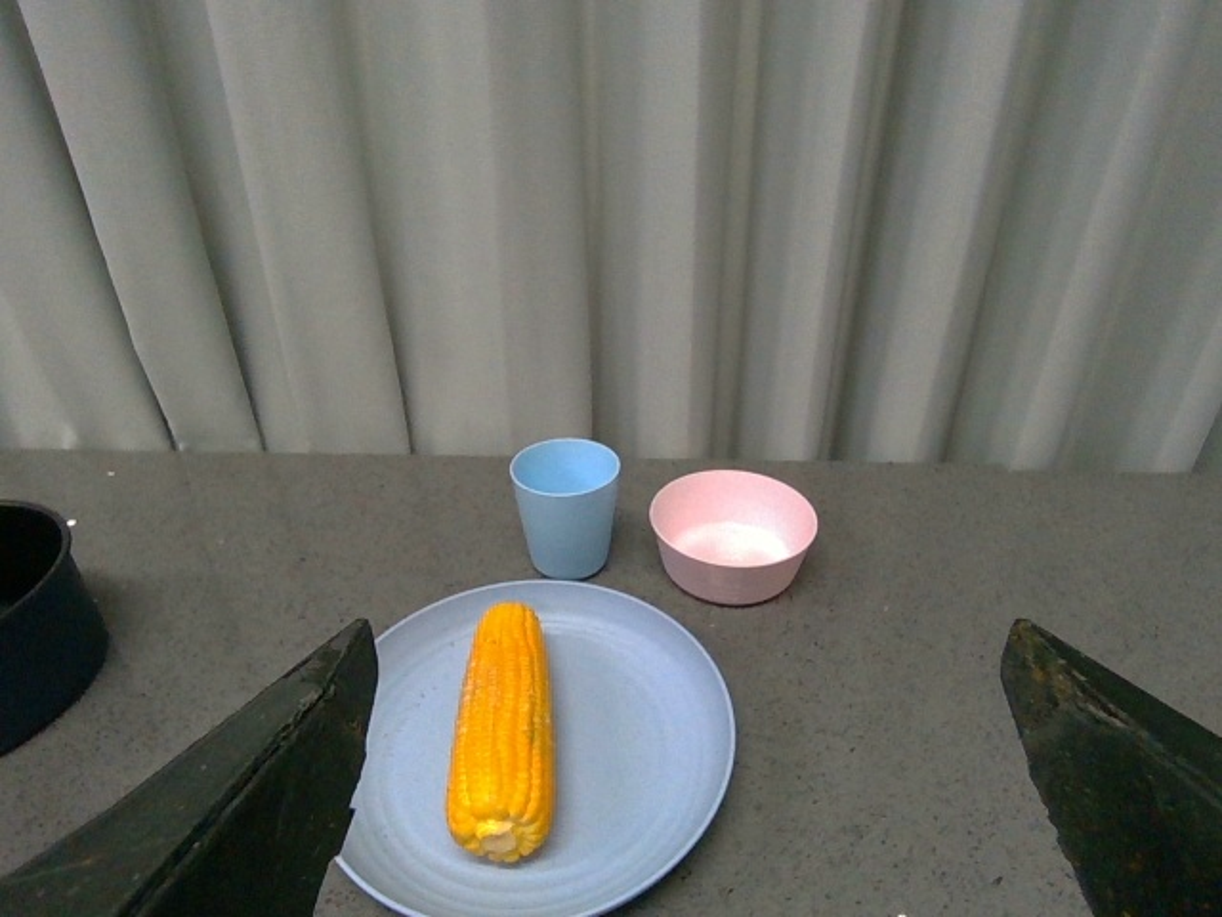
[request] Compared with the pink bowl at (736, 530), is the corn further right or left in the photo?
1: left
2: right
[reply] 1
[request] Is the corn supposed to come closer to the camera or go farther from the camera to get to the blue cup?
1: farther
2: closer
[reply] 1
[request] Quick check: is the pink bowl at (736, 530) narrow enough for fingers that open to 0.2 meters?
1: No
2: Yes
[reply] 2
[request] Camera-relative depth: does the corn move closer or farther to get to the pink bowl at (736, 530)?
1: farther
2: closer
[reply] 1
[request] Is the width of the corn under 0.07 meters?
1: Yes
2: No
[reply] 1
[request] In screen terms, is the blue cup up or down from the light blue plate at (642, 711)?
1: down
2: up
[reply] 2
